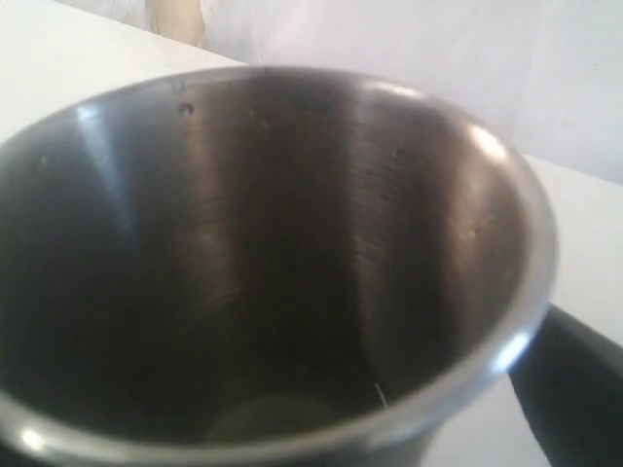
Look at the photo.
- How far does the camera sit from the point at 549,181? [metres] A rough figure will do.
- 0.29 m.
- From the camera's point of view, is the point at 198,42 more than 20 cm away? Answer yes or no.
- Yes.
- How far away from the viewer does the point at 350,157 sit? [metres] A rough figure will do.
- Looks like 0.12 m.
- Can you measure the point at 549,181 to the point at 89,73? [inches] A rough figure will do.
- It comes to 15 in.
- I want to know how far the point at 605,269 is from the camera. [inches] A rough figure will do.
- Depth: 9 in.
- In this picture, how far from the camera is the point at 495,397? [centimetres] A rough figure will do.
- 17 cm or so.
